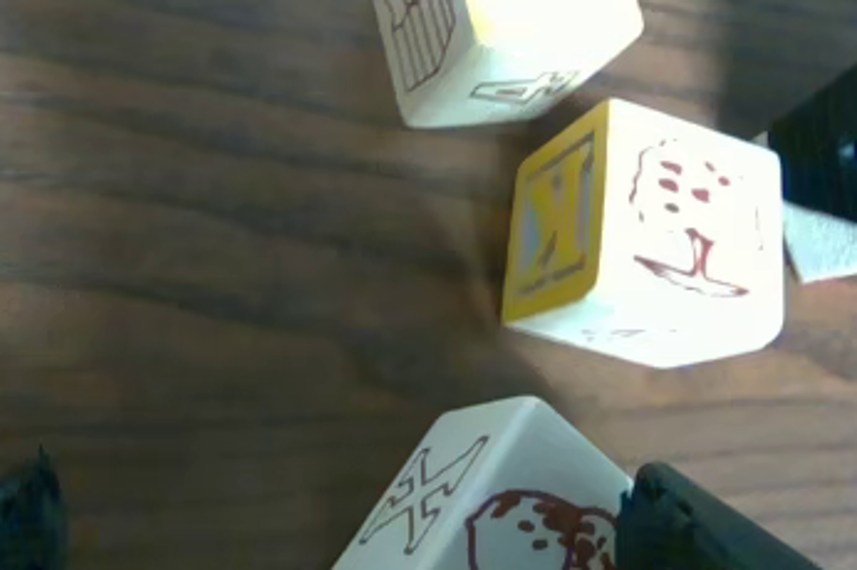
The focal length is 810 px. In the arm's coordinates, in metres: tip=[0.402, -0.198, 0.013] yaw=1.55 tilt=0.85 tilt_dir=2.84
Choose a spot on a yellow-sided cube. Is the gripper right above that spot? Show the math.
Yellow-sided cube: pixel (642, 283)
Where the gripper would land: (284, 507)
Gap right in the picture ≈ 0.043 m
Gap up in the picture ≈ 0.031 m
Picture right, in the arm's axes = (cos(yaw), sin(yaw)) = (cos(1.55), sin(1.55)) = (0.021, 1.000)
Picture up, in the arm's axes = (-sin(yaw), cos(yaw)) = (-1.000, 0.021)
Move = gap right * picture right + gap up * picture up = 0.043 * (0.021, 1.000) + 0.031 * (-1.000, 0.021) = (-0.030, 0.044) m
Goal = tip + move = (0.402, -0.198) + (-0.030, 0.044) = (0.372, -0.154) m
Length of the move = sqrt((-0.030)^2 + 0.044^2) = 0.053 m
Lined up (within 0.02 m)? 0.053 >= 0.02, so no
